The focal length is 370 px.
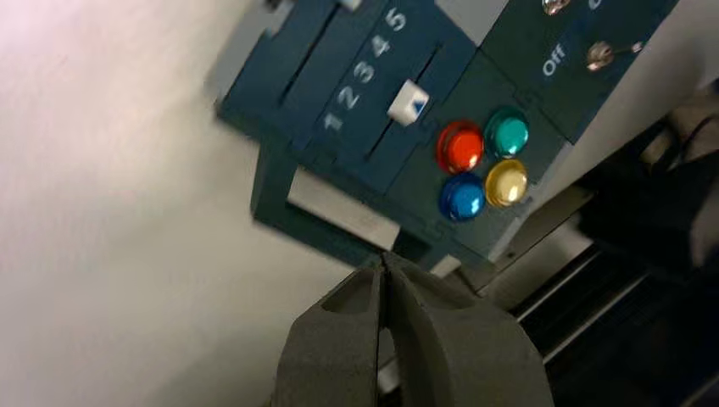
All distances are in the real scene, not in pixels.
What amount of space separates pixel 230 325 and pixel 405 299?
0.831ft

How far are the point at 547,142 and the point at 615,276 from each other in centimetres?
24.6

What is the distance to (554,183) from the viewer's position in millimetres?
382

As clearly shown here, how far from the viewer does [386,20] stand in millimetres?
183

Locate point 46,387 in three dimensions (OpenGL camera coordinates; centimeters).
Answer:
(-23.7, -13.8, -27.6)

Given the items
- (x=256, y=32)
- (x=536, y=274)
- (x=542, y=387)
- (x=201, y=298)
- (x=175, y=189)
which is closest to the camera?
(x=542, y=387)

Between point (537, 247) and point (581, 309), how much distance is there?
0.078m

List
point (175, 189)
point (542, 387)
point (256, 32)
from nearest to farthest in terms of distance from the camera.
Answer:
point (542, 387)
point (256, 32)
point (175, 189)

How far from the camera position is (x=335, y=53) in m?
0.180

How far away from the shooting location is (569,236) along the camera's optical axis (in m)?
0.417

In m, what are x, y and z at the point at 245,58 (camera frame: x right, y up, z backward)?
(-0.051, 0.067, -0.166)

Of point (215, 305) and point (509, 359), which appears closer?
point (509, 359)

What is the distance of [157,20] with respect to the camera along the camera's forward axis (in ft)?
0.731

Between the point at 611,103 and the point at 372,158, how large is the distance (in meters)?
0.307

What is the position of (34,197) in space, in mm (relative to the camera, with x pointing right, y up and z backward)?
(-207, 5, -232)

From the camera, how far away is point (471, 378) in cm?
6.9

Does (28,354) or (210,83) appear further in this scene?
(28,354)

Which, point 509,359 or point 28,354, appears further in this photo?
point 28,354

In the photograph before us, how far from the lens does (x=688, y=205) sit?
12.94 inches

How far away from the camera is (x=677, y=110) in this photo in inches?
15.99

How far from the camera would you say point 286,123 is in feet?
0.601

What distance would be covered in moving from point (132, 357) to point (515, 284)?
1.246 ft

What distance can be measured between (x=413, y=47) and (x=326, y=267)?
19.9 centimetres
